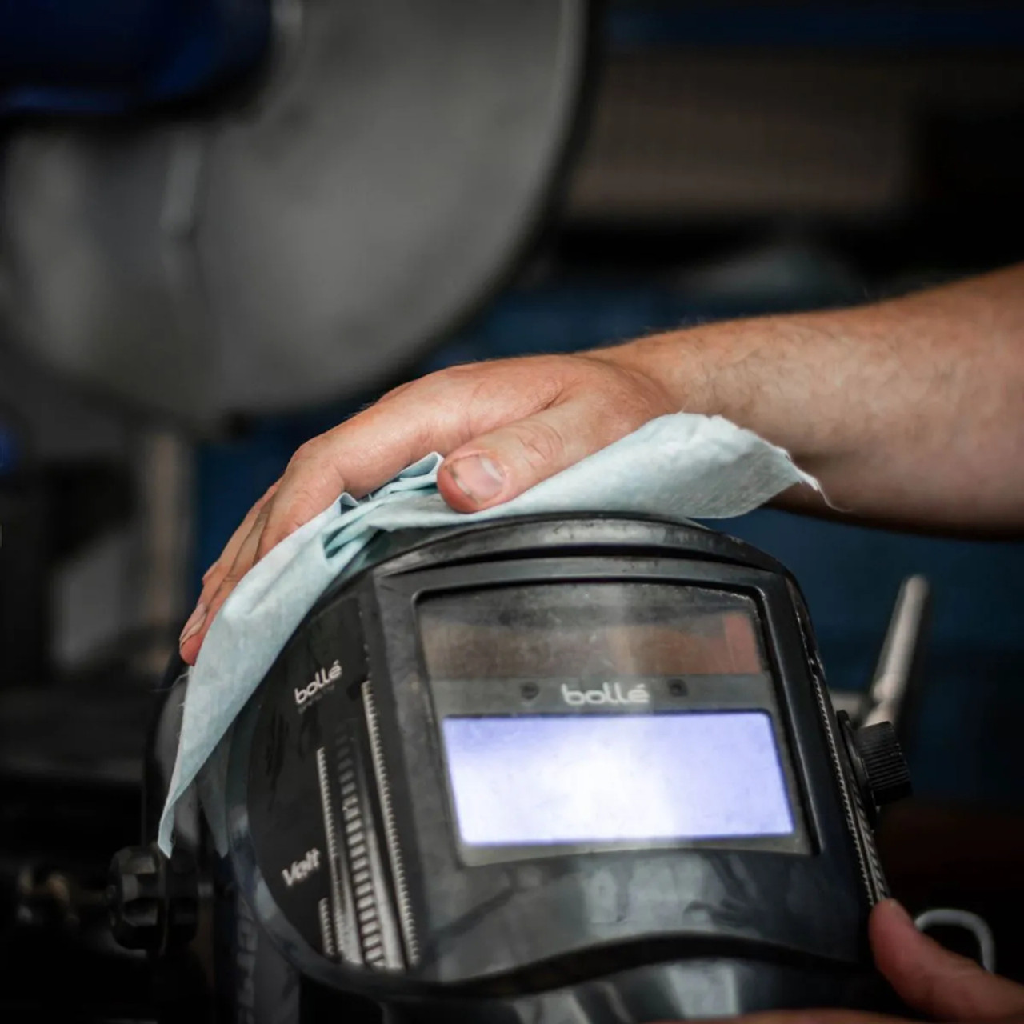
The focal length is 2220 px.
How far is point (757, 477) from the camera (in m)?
0.668
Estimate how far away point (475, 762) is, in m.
0.575
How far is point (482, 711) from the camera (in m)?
0.582
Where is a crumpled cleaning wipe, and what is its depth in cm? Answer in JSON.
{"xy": [410, 500], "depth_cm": 64.2}
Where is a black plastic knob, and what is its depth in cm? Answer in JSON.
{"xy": [153, 898], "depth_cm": 63.3}
